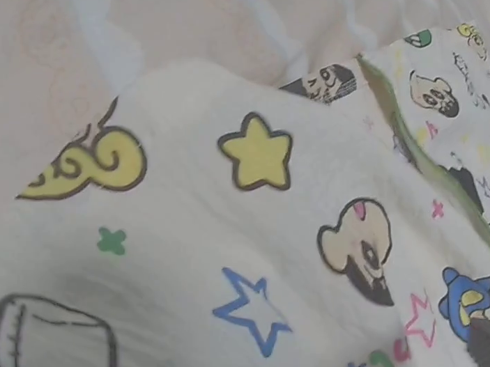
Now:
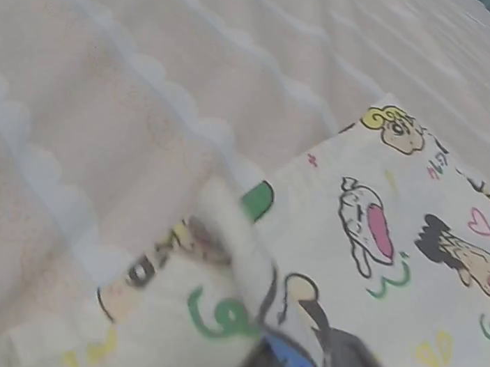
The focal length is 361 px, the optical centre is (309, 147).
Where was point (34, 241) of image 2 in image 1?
[334, 5]
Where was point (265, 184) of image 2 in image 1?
[425, 32]
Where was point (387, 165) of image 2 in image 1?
[467, 60]
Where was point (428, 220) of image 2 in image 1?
[486, 95]
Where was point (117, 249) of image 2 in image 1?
[369, 28]
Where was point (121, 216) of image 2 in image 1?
[368, 14]
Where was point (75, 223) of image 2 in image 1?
[350, 7]
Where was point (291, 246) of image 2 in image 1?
[438, 65]
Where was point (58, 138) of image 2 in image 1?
out of view
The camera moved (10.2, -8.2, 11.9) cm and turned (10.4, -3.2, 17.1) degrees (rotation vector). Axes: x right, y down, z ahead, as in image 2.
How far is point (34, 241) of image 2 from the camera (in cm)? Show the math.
Same point in image 1: (334, 5)
Lens distortion: too large to triangulate
Depth ≈ 10.4 cm
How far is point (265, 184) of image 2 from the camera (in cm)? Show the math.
Same point in image 1: (425, 32)
Lens distortion: too large to triangulate
Depth ≈ 15.9 cm
